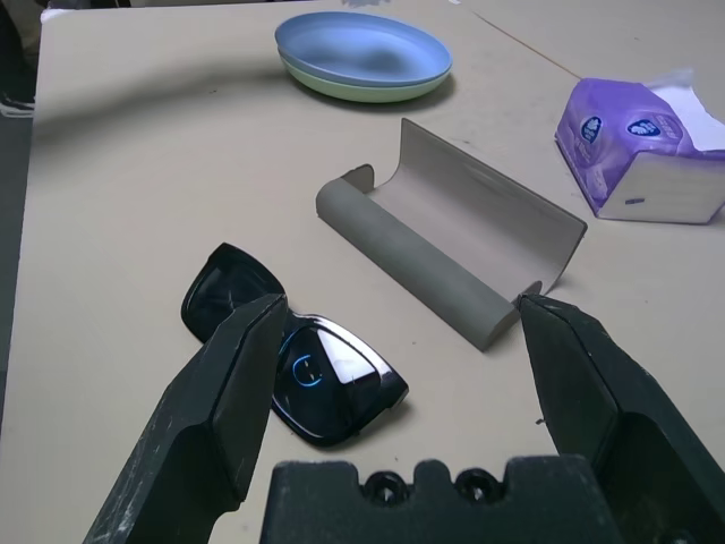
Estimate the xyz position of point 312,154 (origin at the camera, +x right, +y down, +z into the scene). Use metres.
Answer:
(-0.037, -0.097, 0.373)

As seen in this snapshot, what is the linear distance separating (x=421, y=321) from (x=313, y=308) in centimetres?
6.4

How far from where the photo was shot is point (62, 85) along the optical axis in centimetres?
41.4

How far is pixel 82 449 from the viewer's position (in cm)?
19.2

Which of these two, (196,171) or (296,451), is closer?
(296,451)

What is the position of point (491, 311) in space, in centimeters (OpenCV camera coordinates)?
(7.3, 2.2, 24.1)

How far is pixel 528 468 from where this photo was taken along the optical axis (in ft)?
0.202

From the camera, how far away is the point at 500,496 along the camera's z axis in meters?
0.058

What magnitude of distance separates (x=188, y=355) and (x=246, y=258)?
6.2 centimetres

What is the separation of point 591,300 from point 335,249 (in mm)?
168

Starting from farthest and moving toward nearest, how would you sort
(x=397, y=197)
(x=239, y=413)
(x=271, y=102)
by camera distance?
(x=271, y=102), (x=397, y=197), (x=239, y=413)

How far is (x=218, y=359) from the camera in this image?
88 mm

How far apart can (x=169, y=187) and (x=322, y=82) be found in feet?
0.610

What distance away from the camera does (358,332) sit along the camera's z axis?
0.823 feet

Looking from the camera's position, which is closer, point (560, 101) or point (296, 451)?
point (296, 451)

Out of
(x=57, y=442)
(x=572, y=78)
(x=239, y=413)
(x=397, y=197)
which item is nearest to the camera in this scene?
(x=239, y=413)

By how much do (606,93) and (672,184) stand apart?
0.311 feet

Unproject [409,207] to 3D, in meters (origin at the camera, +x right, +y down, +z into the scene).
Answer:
(0.040, -0.047, 0.333)

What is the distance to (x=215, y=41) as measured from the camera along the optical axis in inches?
20.44

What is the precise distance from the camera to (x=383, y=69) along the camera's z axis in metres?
0.490

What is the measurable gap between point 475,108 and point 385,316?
298 millimetres

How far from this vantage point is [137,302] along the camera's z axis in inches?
9.87

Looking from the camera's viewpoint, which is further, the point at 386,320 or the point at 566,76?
the point at 566,76
